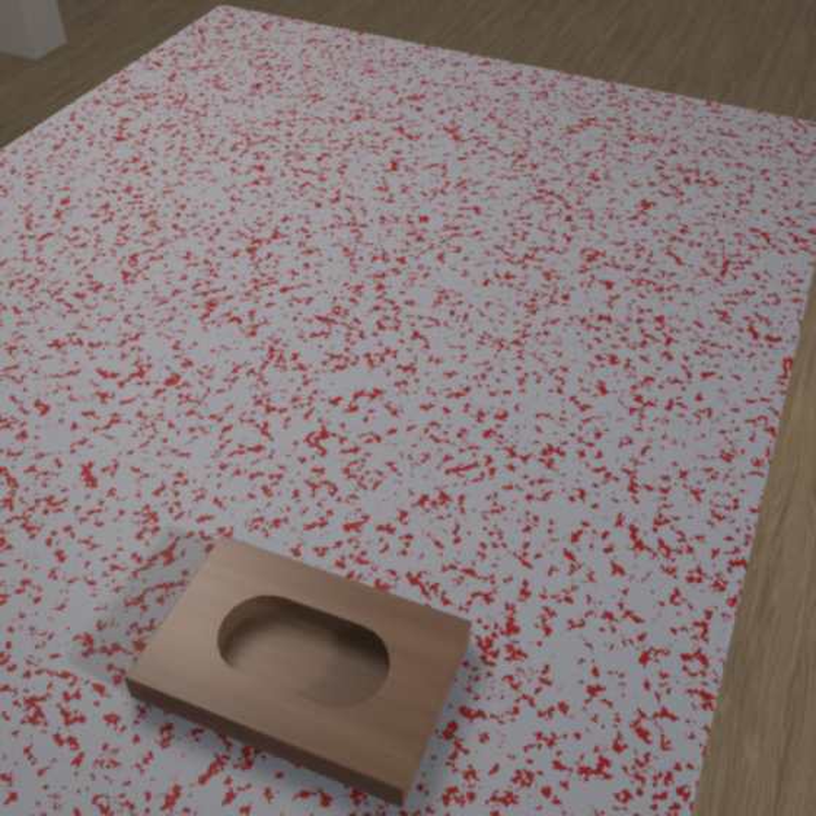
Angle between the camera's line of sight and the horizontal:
45°
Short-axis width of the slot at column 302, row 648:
3.7cm
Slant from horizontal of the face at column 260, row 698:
0°
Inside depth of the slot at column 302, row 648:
1.3cm
